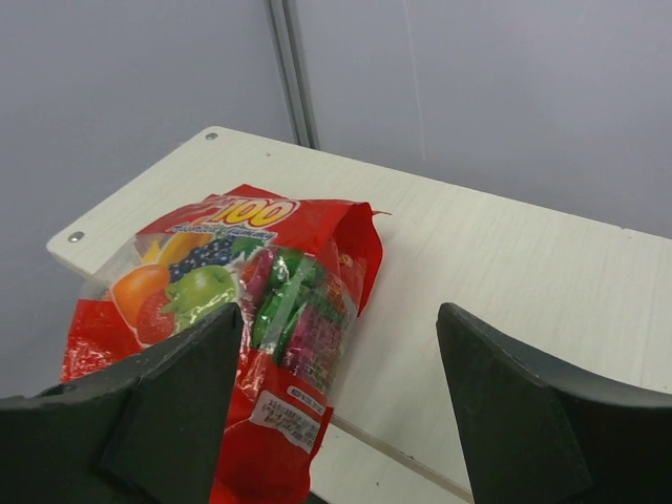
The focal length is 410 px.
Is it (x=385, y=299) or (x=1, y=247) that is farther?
(x=1, y=247)

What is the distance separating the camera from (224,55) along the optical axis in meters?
0.53

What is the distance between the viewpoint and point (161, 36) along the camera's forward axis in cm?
47.3

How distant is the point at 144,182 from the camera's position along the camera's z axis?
367 millimetres

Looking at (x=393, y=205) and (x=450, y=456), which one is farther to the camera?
(x=393, y=205)

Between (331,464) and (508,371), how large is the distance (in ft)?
1.39

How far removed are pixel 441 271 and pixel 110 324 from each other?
189mm

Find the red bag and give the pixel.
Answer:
(247, 315)

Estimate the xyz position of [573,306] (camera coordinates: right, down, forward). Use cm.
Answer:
(13.3, 2.8, 23.2)

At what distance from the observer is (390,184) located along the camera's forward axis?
325 mm

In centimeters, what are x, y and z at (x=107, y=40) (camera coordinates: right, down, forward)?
(-25.2, -23.4, 44.0)

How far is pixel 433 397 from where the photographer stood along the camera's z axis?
207 mm

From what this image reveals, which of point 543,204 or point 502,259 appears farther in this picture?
point 543,204

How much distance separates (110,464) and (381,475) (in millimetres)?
435

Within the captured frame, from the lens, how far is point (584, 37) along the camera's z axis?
32.1 cm

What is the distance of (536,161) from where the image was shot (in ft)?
1.36

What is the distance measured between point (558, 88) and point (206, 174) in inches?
12.57

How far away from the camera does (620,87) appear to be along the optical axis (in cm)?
32.4
